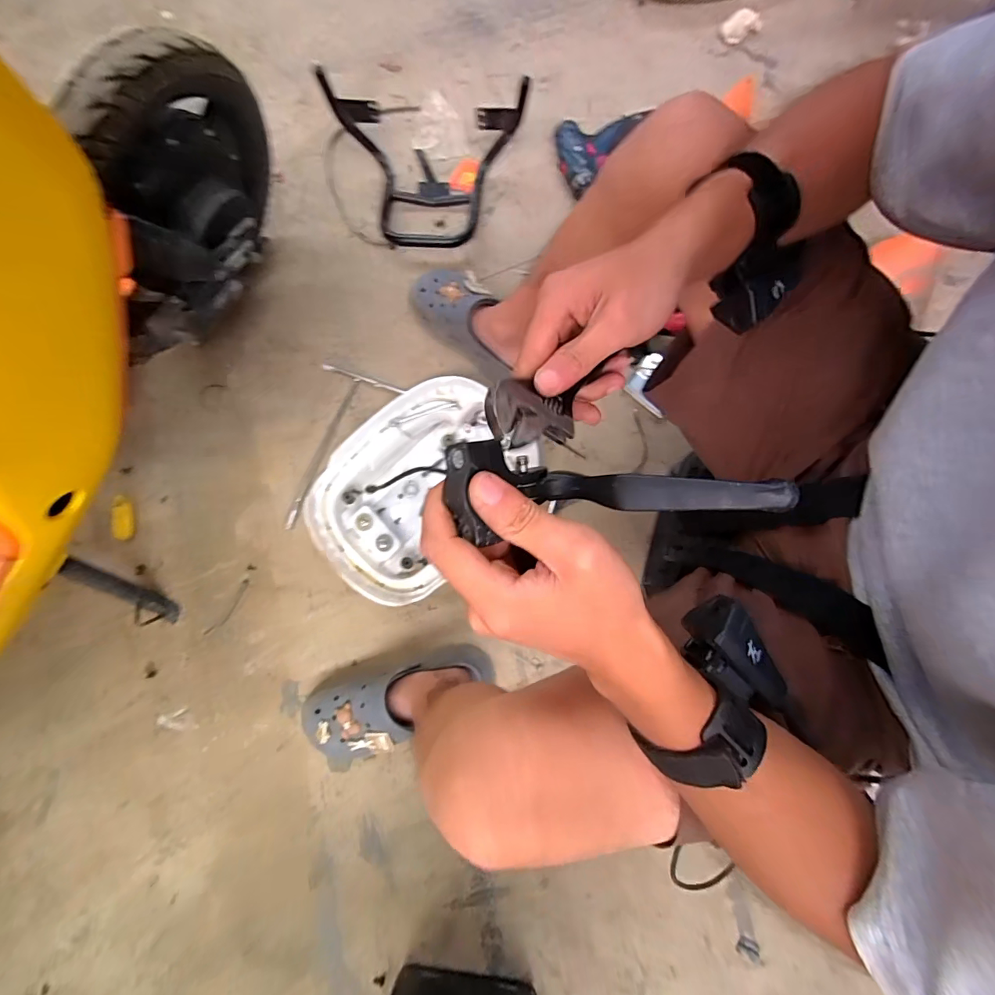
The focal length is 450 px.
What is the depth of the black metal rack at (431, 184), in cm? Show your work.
Endpoints: (315, 78), (530, 78)
Actual size ≈ 36.9 cm
Size in the image = 530 - 315 = 215 px
Depth = focal length · actual size / size in the image = 450 · 36.9 / 215 = 77.2 cm
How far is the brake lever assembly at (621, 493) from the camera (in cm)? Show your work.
Endpoints: (450, 511), (792, 484)
Actual size ≈ 17.3 cm
Size in the image = √((792 - 450)² + (511 - 484)²) = 343 px
Depth = focal length · actual size / size in the image = 450 · 17.3 / 343 = 22.7 cm
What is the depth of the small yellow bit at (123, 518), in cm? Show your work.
Endpoints: (122, 495), (122, 542)
Actual size ≈ 7.6 cm
Size in the image = 542 - 495 = 47 px
Depth = focal length · actual size / size in the image = 450 · 7.6 / 47 = 72.8 cm
